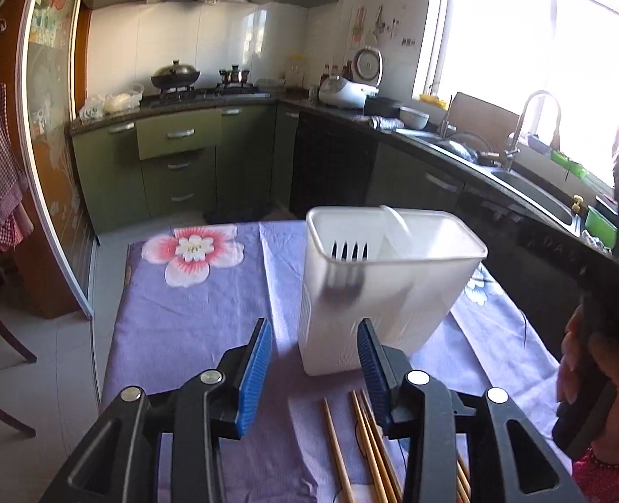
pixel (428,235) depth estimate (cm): 23.5
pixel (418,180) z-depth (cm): 89.5
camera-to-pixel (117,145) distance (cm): 114.5
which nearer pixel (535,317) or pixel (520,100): pixel (535,317)
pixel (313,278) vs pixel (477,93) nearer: pixel (313,278)
